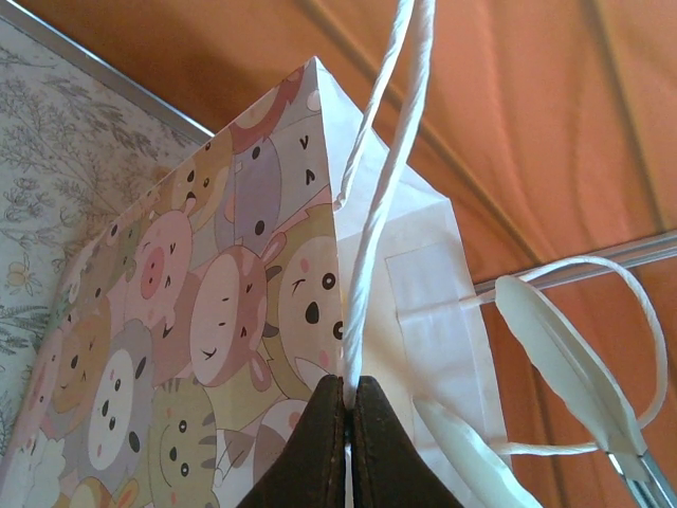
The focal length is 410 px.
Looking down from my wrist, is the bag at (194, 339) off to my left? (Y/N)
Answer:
Y.
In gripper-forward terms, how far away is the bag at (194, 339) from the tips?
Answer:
0.06 meters.
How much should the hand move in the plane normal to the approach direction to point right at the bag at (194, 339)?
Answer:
Left 0.06 meters, down 0.03 meters.
